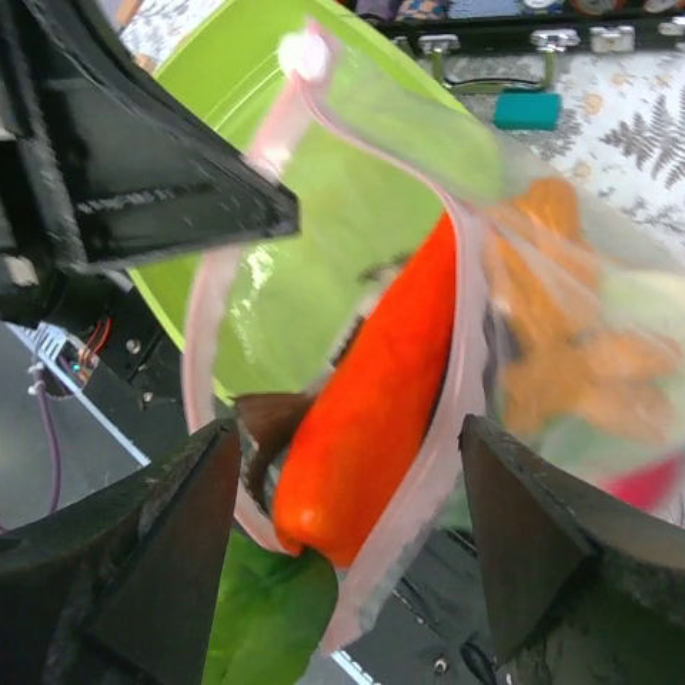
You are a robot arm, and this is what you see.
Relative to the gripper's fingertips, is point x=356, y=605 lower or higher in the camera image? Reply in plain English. In the camera image, point x=356, y=605 appears lower than the gripper's fingertips.
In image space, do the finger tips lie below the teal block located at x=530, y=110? Yes.
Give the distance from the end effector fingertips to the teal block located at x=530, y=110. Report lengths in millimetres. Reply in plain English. The fingertips are 423 mm from the teal block located at x=530, y=110.
